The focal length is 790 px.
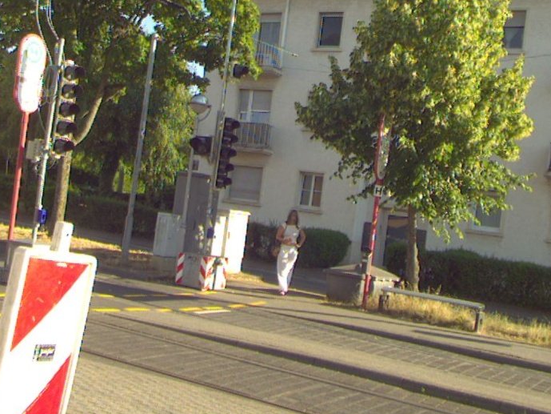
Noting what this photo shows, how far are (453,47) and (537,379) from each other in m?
5.82

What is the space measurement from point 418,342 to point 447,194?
164 inches

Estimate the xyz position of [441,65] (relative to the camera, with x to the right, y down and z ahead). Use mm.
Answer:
(2884, -2394, 13998)

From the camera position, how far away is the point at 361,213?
28.5 m

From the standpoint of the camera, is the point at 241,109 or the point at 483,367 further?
the point at 241,109

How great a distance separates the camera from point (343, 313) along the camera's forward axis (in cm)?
1416

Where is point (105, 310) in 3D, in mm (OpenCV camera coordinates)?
(-2294, 1340, 10576)

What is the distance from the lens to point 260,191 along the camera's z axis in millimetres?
30295

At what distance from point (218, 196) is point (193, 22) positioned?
5275 mm

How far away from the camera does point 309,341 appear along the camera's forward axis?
1097cm

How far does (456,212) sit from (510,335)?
8.19 feet

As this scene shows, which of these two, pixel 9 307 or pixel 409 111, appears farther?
pixel 409 111

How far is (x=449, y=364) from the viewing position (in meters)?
10.9

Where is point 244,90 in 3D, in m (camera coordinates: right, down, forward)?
(-1.27, -4.37, 30.92)

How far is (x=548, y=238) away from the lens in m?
25.4

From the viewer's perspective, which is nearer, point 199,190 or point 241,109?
point 199,190

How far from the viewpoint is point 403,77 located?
14.2m

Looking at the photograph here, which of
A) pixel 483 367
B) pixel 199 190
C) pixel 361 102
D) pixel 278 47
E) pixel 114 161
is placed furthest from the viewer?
pixel 114 161

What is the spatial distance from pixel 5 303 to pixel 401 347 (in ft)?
19.0

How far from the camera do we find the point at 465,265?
73.1ft

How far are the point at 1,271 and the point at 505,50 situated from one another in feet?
36.0

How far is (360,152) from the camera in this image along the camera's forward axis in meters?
15.2

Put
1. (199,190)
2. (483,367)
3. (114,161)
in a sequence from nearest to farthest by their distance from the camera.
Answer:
(483,367) < (199,190) < (114,161)
